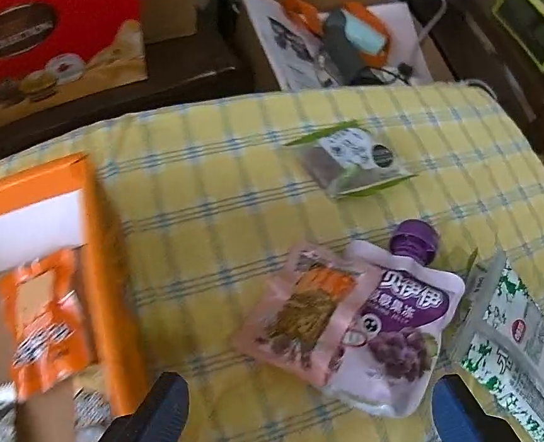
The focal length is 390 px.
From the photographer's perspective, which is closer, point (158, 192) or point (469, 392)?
point (469, 392)

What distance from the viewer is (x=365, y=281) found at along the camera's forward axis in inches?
8.23

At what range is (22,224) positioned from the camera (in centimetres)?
18.3

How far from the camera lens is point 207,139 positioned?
27.2 cm

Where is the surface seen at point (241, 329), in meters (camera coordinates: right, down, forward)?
(-0.018, 0.061, 0.213)

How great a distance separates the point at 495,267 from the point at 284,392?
143 mm

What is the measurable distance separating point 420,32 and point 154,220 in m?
0.66

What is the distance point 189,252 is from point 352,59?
18.61 inches

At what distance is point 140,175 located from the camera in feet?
0.83

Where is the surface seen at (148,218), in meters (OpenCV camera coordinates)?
(-0.078, -0.003, 0.239)

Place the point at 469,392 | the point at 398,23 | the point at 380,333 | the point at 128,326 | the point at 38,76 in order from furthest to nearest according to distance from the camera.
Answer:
the point at 398,23 → the point at 38,76 → the point at 380,333 → the point at 128,326 → the point at 469,392

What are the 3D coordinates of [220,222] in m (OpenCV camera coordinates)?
(-0.032, 0.000, 0.244)

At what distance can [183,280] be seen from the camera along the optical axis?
0.22 meters

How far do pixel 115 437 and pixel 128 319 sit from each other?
0.11 m

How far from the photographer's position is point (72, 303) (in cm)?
19.2

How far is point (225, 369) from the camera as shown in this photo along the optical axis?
7.93 inches

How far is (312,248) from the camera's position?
23.9cm

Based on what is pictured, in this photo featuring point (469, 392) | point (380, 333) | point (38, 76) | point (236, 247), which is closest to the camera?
point (469, 392)

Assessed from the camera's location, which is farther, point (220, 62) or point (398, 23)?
point (398, 23)

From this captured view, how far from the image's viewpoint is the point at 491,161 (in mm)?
302

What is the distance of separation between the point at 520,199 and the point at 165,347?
301mm

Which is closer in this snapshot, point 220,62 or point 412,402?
point 412,402

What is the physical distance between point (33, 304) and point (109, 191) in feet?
0.29
